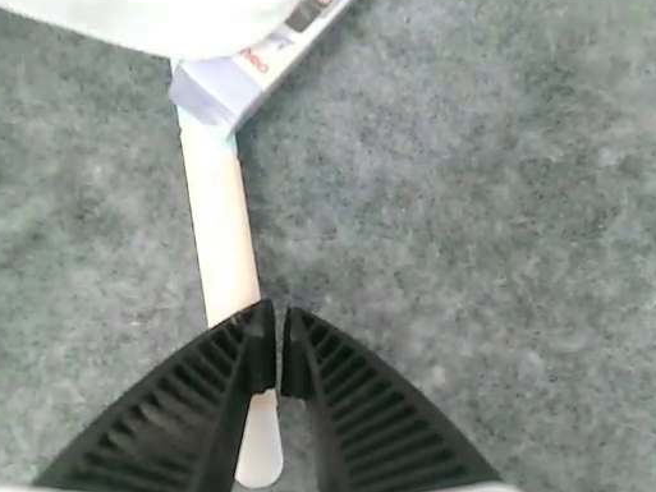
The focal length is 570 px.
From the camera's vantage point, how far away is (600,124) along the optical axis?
0.495ft

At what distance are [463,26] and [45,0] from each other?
99 millimetres

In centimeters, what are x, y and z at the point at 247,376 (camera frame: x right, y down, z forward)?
(-1.6, 2.5, 11.3)

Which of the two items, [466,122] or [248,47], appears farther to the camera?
[466,122]

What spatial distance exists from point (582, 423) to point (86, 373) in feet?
0.395

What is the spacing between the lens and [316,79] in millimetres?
146

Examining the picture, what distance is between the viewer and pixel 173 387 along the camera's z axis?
3.91 inches

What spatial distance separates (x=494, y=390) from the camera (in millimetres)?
143

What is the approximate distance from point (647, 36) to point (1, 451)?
0.631 feet

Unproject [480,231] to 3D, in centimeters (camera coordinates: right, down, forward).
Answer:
(3.9, -0.4, 14.6)

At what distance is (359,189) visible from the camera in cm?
14.5

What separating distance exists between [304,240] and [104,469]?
0.242ft

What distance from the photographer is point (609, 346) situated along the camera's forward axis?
146 millimetres

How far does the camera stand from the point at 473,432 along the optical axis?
14.3 centimetres

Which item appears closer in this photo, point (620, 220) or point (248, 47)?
point (248, 47)

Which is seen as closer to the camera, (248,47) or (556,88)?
(248,47)

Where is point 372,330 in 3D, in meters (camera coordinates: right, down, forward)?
(0.011, 0.021, 0.142)

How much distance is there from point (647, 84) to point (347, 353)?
0.363 feet

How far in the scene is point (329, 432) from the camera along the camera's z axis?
0.092 meters

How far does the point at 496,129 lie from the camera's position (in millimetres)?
149

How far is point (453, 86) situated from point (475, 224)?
3.6 centimetres
